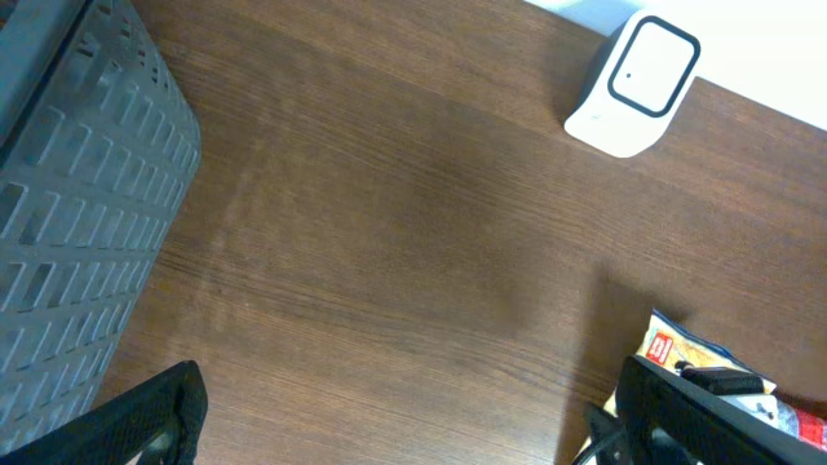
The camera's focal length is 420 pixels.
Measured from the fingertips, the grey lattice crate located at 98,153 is 0.234 meters away.
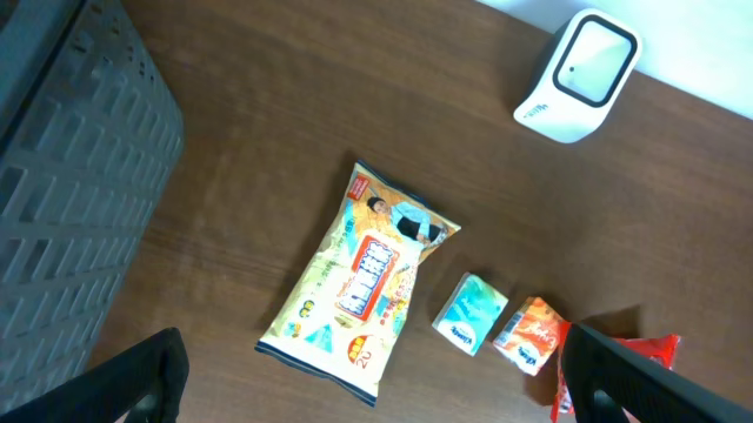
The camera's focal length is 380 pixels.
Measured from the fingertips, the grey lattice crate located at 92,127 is 0.231 meters away.
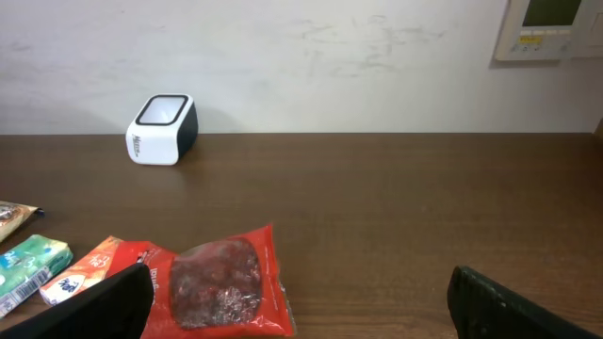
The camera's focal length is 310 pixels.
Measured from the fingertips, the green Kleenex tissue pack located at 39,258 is 0.330 meters away.
